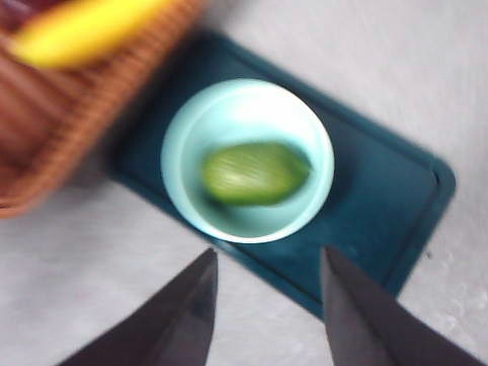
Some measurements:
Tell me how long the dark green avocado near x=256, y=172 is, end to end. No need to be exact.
83 millimeters

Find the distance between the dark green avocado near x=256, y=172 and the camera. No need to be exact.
338 millimeters

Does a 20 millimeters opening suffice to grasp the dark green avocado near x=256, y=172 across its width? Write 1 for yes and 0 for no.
0

